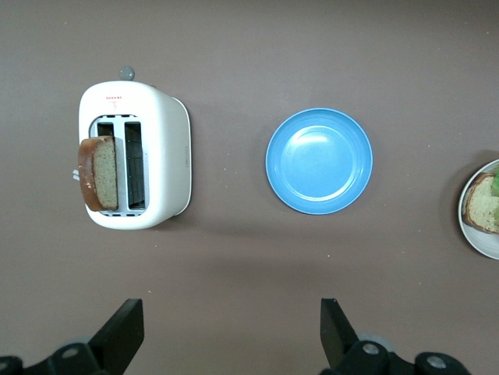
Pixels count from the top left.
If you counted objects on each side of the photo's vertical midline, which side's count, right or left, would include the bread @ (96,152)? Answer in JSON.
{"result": "left"}
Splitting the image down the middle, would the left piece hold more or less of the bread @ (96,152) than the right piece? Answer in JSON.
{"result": "more"}
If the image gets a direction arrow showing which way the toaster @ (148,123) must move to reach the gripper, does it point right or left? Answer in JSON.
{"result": "right"}
